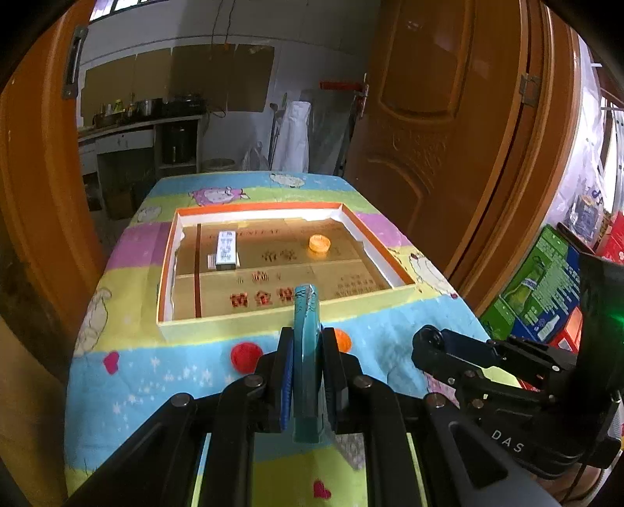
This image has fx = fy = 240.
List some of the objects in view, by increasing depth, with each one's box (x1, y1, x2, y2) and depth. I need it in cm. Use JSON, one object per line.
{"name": "red bottle cap", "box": [230, 342, 263, 375], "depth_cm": 20.2}
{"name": "orange bottle cap", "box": [334, 328, 352, 353], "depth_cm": 23.2}
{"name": "shallow cardboard box", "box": [157, 202, 419, 343], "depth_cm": 27.5}
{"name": "small white box", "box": [215, 230, 237, 270], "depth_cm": 28.9}
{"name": "orange bottle cap", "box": [309, 234, 331, 254], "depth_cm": 34.9}
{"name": "black cooking pot", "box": [136, 98, 163, 118], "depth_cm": 110.5}

